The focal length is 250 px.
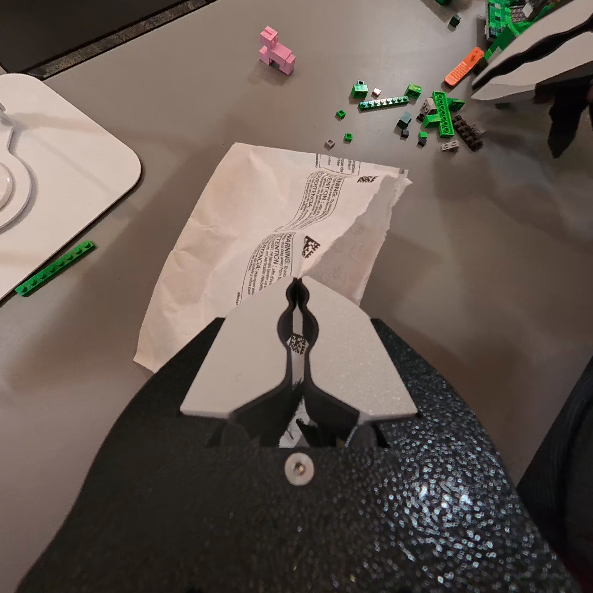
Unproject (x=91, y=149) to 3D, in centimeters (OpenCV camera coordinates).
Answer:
(-19.1, -13.7, 23.2)

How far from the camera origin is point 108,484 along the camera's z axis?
0.051 m

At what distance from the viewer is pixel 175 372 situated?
0.074 m

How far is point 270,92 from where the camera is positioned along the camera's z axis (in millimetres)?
279

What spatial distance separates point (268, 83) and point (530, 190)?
0.333 metres

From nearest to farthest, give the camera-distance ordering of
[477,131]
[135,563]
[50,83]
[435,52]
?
1. [135,563]
2. [50,83]
3. [477,131]
4. [435,52]

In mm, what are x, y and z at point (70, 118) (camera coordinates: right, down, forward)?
(-213, -168, 235)

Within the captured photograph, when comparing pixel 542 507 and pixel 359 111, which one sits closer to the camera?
pixel 542 507

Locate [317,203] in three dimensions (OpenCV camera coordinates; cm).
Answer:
(1.3, -5.4, 14.6)

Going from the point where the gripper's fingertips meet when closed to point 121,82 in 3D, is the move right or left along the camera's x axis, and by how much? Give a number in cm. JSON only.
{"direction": "left", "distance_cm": 18.0}

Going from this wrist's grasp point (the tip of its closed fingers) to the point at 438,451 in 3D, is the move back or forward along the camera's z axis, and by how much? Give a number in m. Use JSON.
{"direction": "back", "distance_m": 0.087}

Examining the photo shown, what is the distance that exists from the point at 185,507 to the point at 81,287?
23.3 cm

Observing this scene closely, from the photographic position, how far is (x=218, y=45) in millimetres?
284

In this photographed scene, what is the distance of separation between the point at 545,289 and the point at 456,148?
7.36 inches

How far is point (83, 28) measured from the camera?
26.4cm

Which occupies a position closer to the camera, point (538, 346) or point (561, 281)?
point (538, 346)

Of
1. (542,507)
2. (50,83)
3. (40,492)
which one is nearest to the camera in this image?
(40,492)

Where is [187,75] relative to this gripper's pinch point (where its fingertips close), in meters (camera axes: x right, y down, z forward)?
(-0.118, -0.229, 0.125)

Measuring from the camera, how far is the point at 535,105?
33.2cm

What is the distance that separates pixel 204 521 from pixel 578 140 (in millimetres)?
540

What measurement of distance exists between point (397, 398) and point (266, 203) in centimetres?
18.8

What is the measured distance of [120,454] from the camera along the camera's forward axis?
2.17 inches

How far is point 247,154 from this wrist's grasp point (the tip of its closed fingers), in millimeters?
176

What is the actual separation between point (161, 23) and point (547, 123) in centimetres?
49.2

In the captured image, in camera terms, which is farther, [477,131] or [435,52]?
[435,52]

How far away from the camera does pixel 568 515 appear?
202 mm

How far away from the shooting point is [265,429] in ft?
0.241
